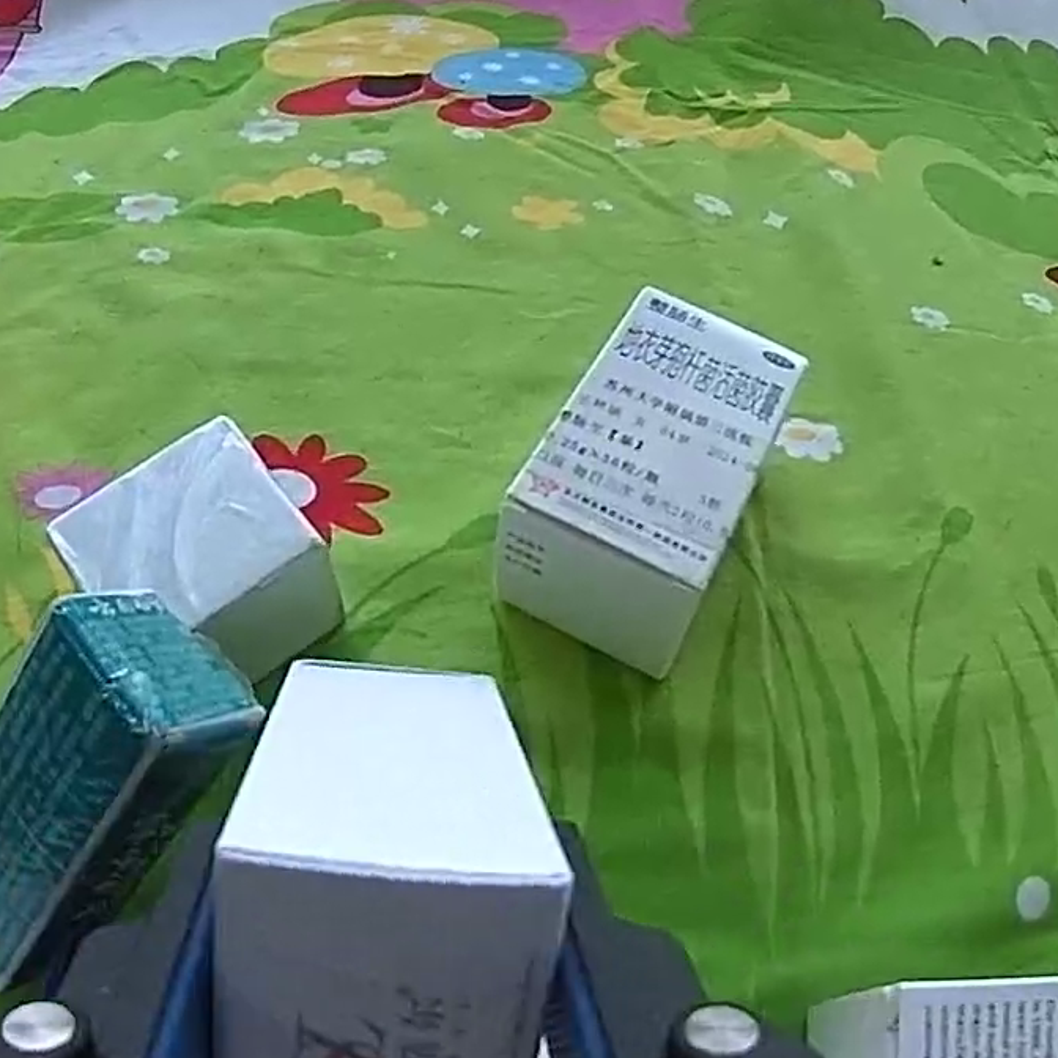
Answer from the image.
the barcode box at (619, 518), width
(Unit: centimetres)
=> ~3.9 centimetres
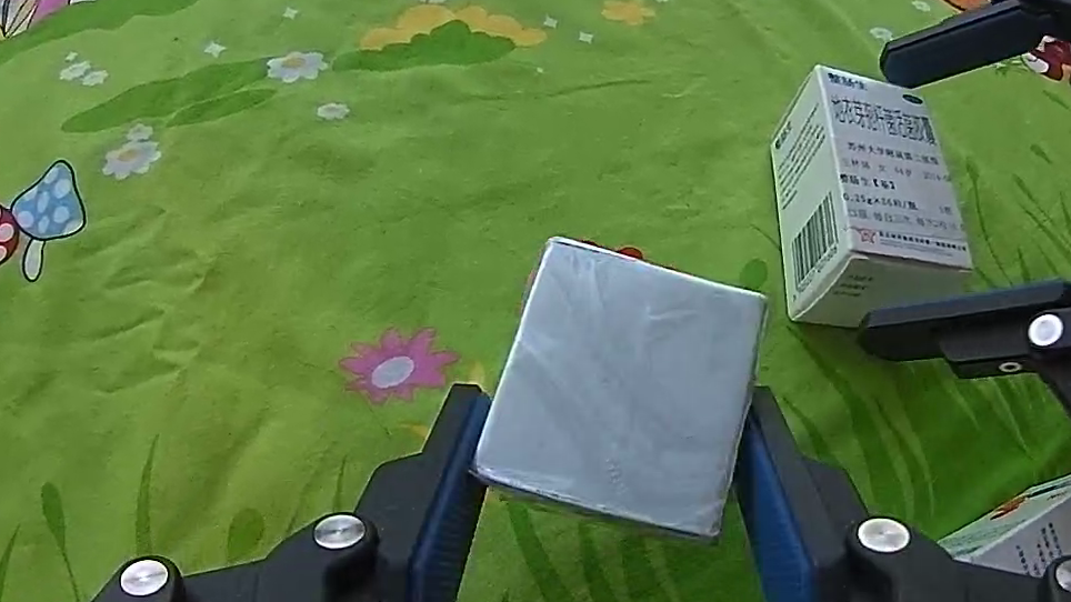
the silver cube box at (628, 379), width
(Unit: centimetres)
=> ~3.9 centimetres
